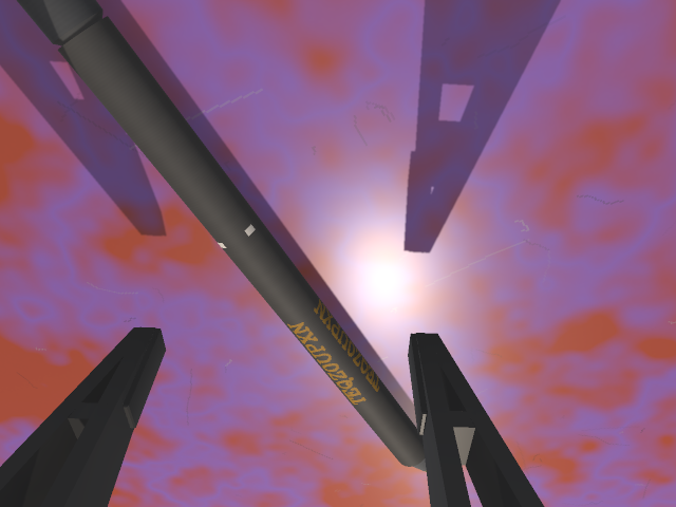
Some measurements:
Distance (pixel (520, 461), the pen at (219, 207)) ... 11.2 cm
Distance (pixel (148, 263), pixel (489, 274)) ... 7.2 cm
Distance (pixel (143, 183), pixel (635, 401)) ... 12.5 cm
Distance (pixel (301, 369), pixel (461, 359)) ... 3.8 cm
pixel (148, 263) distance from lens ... 11.1 cm
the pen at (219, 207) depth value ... 9.1 cm
